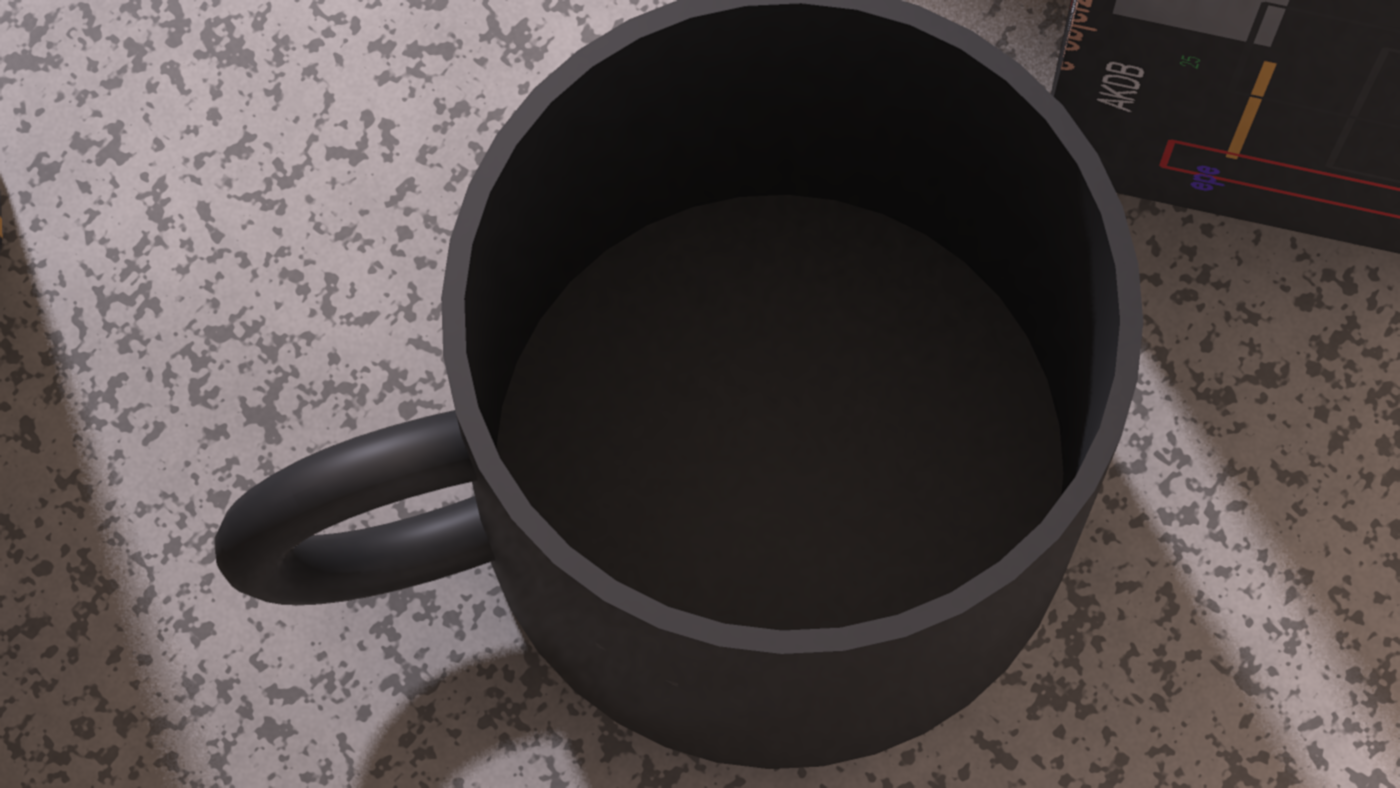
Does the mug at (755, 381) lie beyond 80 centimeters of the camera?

no

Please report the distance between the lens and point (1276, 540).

56.6 centimeters

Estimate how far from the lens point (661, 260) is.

57.4 centimeters

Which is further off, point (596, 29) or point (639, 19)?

point (596, 29)

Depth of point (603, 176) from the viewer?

54.2 centimeters

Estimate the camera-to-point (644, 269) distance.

57.3 centimeters

